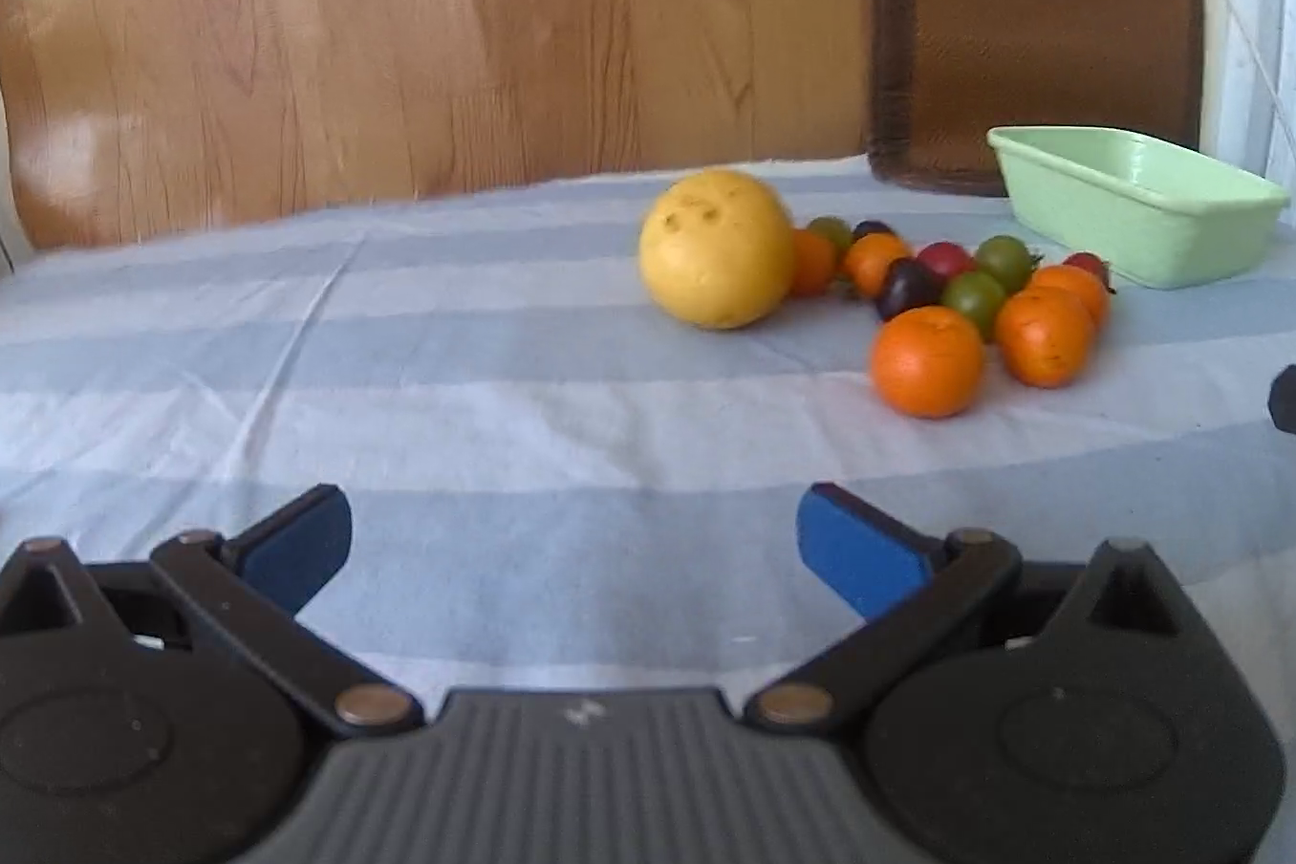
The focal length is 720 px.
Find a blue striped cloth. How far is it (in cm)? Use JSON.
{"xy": [573, 477], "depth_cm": 21.9}
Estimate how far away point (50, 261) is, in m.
0.497
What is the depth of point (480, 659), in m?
0.161
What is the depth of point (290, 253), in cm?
43.9
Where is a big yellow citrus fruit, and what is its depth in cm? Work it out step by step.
Position in the image: (717, 240)
Edge pixels: (717, 170), (717, 328)
Apparent size = 328 - 170 = 158 px
Real size ~ 6.4 cm
Depth = focal length * real size / apparent size = 720 * 6.4 / 158 = 29.2 cm
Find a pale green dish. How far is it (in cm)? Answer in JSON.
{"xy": [1174, 218], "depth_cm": 25.6}
